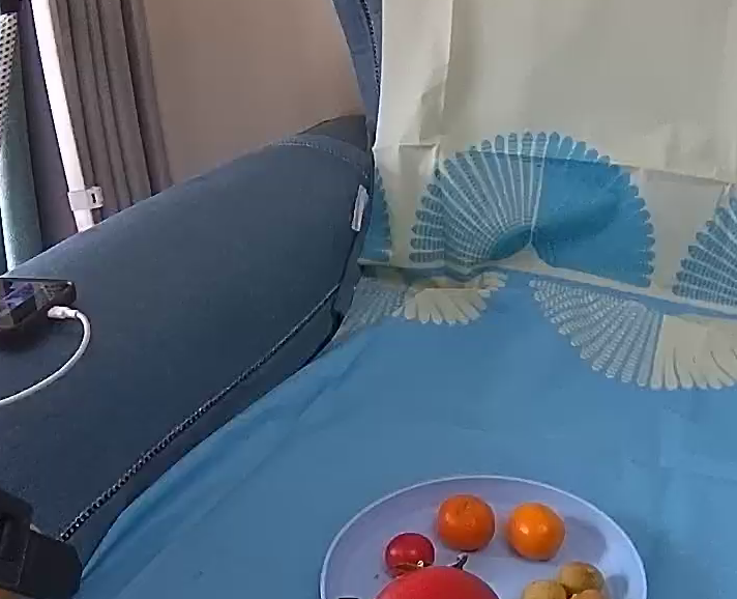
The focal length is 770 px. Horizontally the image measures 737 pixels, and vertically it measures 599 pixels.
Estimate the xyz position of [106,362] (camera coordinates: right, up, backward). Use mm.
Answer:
(-180, -38, -513)

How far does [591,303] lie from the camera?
2.417ft

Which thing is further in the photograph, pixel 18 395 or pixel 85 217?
pixel 85 217

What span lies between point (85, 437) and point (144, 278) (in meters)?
0.144

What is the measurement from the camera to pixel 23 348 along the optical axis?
0.474m

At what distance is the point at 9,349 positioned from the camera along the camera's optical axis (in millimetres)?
471

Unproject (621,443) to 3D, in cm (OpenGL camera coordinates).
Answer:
(19.5, -10.7, -56.9)

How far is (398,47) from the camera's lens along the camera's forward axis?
0.820m

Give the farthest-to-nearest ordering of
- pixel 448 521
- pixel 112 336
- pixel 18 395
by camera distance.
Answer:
pixel 112 336, pixel 448 521, pixel 18 395

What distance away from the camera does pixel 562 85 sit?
2.449ft

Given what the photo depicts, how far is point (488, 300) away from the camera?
769mm

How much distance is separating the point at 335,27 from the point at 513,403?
63.6 centimetres

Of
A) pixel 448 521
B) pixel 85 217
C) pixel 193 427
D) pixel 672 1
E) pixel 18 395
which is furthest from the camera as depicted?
pixel 85 217

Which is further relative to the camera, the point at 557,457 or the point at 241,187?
the point at 241,187

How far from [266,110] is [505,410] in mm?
689

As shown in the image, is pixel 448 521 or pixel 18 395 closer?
pixel 18 395

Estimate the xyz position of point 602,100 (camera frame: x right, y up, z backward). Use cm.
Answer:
(22.6, 20.4, -73.3)

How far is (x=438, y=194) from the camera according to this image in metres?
0.801

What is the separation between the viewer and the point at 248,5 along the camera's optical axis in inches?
42.28

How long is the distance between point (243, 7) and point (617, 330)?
72.7 centimetres

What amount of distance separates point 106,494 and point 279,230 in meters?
0.310

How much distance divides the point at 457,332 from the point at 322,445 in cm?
19.6

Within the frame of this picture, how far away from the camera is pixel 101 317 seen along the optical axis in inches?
20.89
